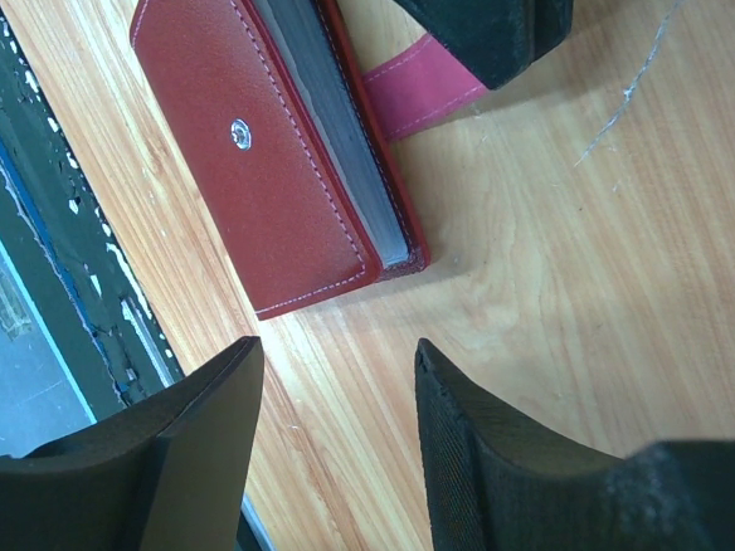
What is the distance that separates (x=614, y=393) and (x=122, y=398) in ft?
0.903

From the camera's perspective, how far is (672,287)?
13.6cm

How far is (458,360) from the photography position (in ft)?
0.590

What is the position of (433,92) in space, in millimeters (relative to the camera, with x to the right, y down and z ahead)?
(18, -50, 149)

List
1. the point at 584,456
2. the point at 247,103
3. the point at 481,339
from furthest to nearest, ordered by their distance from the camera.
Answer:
1. the point at 481,339
2. the point at 247,103
3. the point at 584,456

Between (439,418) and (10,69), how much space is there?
0.959 feet

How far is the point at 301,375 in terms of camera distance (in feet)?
0.742

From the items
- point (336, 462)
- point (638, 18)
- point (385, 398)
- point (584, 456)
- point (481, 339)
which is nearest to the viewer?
point (584, 456)

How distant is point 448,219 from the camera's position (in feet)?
0.538

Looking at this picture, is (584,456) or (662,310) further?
(662,310)

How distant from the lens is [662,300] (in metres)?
0.139

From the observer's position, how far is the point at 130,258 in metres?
0.269

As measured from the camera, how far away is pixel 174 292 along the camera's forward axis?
0.258 meters

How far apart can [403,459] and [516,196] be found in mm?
114

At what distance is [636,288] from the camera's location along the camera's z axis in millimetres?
141

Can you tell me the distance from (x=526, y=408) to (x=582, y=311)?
39 millimetres

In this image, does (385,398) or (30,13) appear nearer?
(385,398)

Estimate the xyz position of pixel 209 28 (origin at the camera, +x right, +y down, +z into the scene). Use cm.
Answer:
(-4.2, -6.6, 14.3)

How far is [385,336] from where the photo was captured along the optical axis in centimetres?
19.4

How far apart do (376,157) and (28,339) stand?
0.326 meters

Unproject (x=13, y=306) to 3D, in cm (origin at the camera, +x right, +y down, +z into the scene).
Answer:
(-24.3, 2.1, 36.4)

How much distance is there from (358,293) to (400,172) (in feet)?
0.161

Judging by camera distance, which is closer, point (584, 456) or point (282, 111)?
point (584, 456)
